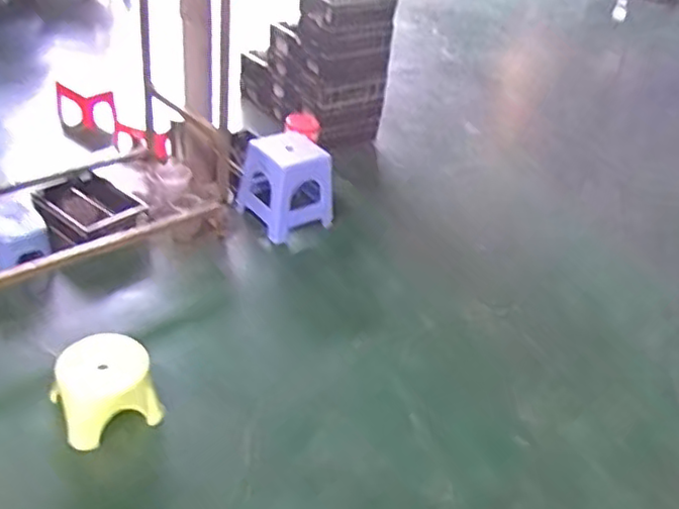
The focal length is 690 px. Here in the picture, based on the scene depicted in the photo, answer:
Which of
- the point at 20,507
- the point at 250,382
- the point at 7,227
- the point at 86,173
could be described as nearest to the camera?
the point at 20,507

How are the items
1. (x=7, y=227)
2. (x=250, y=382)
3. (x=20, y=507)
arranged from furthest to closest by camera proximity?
(x=7, y=227) → (x=250, y=382) → (x=20, y=507)

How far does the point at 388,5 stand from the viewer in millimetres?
2772

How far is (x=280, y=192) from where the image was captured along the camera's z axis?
8.049ft

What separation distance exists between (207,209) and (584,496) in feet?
4.660

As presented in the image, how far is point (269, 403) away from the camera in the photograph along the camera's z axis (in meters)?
1.856

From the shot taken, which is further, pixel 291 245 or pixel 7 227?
pixel 291 245

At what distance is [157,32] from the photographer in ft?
8.147

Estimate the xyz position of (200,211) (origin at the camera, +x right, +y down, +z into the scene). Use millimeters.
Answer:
(-465, -144, 2297)

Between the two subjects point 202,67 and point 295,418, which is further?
point 202,67

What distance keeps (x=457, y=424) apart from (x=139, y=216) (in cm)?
119.3

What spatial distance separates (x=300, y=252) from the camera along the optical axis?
2.491 metres

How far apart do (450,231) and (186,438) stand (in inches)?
52.02

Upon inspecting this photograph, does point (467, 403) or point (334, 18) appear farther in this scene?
point (334, 18)

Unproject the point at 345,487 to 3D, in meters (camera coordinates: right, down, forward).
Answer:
(0.014, 0.574, 1.691)

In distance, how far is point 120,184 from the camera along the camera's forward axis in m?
2.621

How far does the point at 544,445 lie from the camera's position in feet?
6.005

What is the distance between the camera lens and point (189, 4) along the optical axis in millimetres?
2140

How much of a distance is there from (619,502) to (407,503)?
1.742ft

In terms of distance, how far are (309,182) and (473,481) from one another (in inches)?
47.45

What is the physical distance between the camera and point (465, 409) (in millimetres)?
1924

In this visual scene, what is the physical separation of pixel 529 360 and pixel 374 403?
0.523 m

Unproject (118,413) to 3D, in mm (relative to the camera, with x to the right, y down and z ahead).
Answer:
(-540, 389, 1678)
